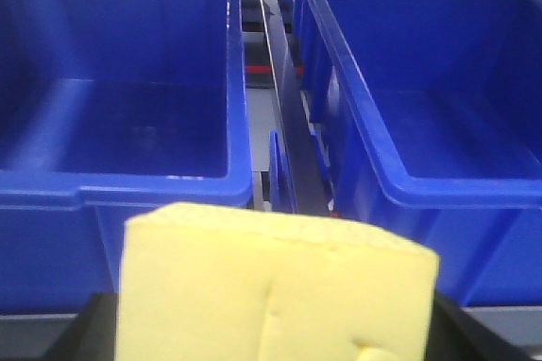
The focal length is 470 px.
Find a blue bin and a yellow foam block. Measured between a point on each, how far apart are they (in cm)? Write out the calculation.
Blue bin: at (104, 93), depth ≈ 70.4 cm
Yellow foam block: at (267, 324), depth ≈ 8.1 cm
Difference across the image ≈ 29.5 cm
Depth difference = 70.4 − 8.1 = 62.3 cm
Straight-line distance = √(difference across the image² + depth difference²) = √(29.5² + 62.3²) = 68.9 cm
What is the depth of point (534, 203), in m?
0.333
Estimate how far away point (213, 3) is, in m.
0.666
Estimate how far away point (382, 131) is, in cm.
36.8
